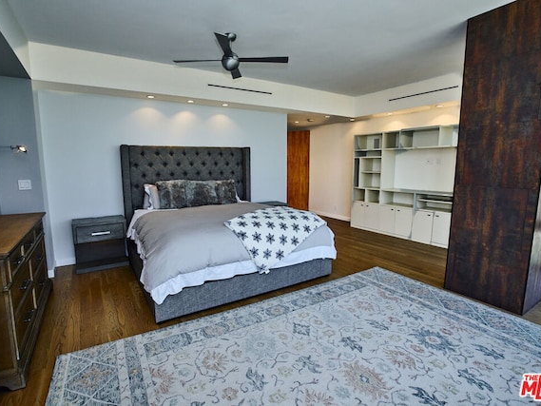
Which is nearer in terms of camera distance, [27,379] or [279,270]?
[27,379]

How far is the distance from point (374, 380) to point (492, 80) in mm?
2593

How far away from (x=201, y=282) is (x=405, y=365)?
1.57 metres

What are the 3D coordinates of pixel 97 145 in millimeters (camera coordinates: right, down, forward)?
(-2233, -748, 3684)

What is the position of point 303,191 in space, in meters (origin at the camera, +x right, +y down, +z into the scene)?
(0.85, -0.30, 7.56)

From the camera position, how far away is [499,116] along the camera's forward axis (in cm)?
252

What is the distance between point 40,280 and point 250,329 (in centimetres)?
189

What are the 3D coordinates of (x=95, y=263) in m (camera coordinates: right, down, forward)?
(-2.13, 0.74, 3.48)

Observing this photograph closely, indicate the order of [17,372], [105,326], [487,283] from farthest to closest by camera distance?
1. [487,283]
2. [105,326]
3. [17,372]

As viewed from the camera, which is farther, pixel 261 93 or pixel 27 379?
pixel 261 93

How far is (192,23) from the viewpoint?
2.62m

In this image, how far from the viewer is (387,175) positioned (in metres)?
5.47

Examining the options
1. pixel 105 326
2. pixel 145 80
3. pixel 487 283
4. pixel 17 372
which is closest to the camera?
pixel 17 372

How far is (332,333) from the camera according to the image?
2215 mm

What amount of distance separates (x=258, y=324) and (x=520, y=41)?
3.09 meters

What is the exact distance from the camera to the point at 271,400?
1592mm

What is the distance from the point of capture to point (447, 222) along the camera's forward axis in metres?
4.45

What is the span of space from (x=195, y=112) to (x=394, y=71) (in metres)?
2.89

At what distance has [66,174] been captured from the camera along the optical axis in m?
3.54

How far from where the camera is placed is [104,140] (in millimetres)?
3717

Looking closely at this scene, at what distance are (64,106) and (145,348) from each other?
3.10 m

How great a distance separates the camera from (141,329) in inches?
88.9

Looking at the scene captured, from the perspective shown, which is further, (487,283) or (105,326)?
(487,283)
